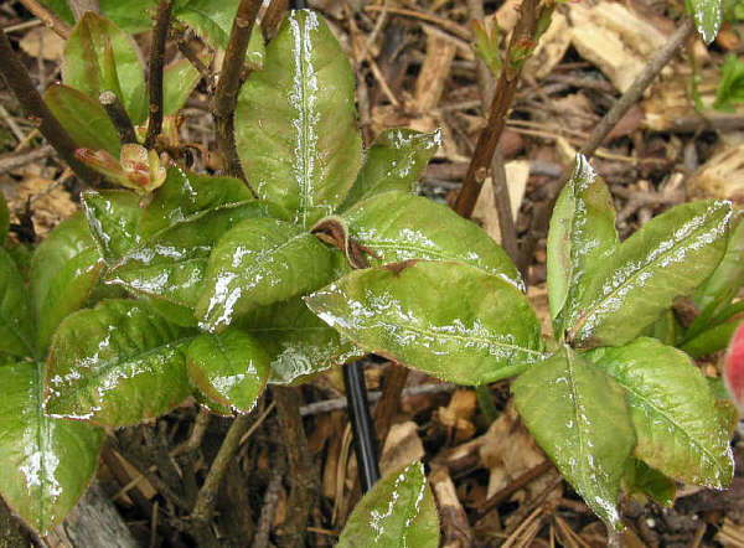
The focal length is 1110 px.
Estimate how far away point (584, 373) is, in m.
0.28
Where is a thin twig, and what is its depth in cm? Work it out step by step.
Location: (118, 115)
Endpoints: (103, 91), (132, 141)
Size in the image = sqrt((132 - 103)**2 + (141 - 91)**2) = 58 px
Physical size ~ 1.6 cm
Distance from the camera = focal length * physical size / size in the image = 1110 * 1.6 / 58 = 30.6 cm
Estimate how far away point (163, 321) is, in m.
0.30
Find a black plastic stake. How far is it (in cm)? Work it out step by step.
Location: (361, 424)
Endpoints: (352, 362), (371, 487)
Size in the image = sqrt((371 - 352)**2 + (487 - 362)**2) = 126 px
Physical size ~ 4.4 cm
Distance from the camera = focal length * physical size / size in the image = 1110 * 4.4 / 126 = 38.8 cm
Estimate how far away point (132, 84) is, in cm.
35.8
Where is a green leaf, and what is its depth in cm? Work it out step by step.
Location: (435, 320)
Endpoints: (311, 295), (540, 340)
Size in the image = sqrt((540 - 311)**2 + (340 - 295)**2) = 233 px
Physical size ~ 5.9 cm
Distance from the camera = focal length * physical size / size in the image = 1110 * 5.9 / 233 = 28.1 cm
